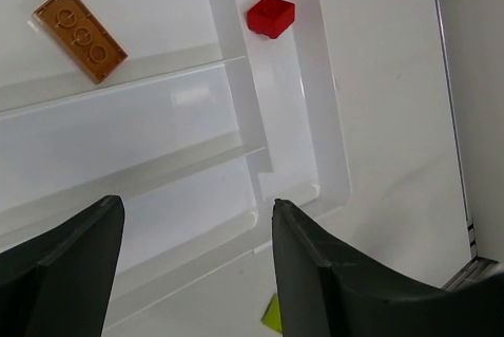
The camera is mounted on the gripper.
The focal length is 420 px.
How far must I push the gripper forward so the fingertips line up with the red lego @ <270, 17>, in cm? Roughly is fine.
25cm
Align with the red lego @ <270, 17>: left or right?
right
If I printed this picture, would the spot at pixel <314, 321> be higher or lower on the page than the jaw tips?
lower
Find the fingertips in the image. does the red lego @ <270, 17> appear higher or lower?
higher
